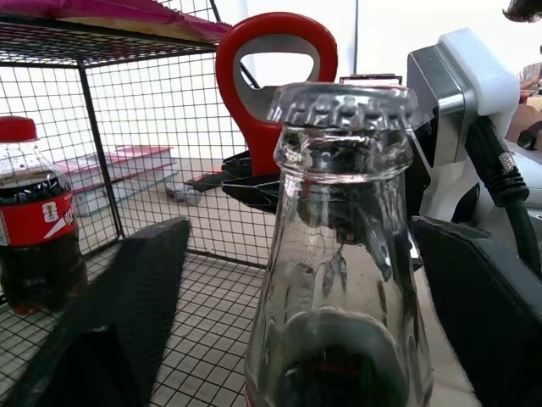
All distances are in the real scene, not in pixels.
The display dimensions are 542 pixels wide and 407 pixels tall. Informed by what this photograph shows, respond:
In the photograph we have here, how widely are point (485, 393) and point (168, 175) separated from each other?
2.215 feet

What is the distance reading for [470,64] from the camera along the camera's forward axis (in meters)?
0.121

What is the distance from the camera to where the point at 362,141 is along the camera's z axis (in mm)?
75

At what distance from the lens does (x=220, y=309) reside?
0.290 meters

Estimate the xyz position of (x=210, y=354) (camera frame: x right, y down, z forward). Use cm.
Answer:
(-4.4, 10.9, 24.2)

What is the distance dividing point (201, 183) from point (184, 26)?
16.19 inches

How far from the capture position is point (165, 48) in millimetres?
267

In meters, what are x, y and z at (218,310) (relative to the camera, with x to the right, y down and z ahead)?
(-0.045, 0.092, 0.288)

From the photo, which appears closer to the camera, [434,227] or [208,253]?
[434,227]

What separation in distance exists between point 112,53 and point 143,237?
0.856 feet

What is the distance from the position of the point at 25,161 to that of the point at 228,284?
197 mm

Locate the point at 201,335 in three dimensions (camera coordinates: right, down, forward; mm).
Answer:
(-55, 103, 261)

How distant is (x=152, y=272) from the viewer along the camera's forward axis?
0.072m

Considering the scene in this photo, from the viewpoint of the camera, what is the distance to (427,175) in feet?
0.495

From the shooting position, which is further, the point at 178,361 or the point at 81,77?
the point at 81,77

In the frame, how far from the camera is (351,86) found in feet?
0.238

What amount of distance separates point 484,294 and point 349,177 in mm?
37

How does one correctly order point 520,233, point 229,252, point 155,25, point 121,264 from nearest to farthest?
point 121,264
point 520,233
point 155,25
point 229,252

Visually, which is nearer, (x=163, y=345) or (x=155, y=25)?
(x=163, y=345)

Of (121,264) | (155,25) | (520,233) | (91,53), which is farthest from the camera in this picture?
(91,53)

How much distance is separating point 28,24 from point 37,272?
0.683 ft

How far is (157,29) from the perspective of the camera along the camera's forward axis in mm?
198

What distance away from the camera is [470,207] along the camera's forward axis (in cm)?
15.9
